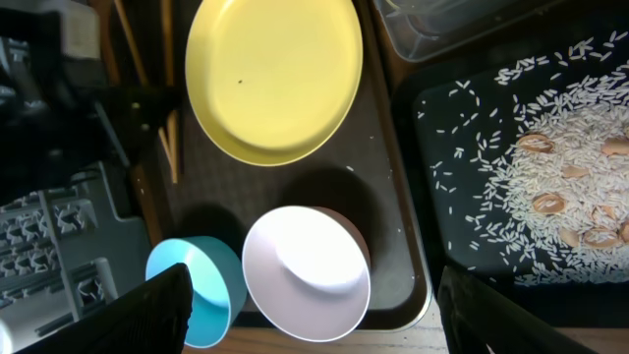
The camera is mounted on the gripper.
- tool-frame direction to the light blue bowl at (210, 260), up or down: down
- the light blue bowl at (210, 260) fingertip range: 0.241 meters
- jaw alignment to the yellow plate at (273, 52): left by 0.037 meters / up by 0.052 meters
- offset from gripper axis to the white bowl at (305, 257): left by 0.007 meters / down by 0.132 meters
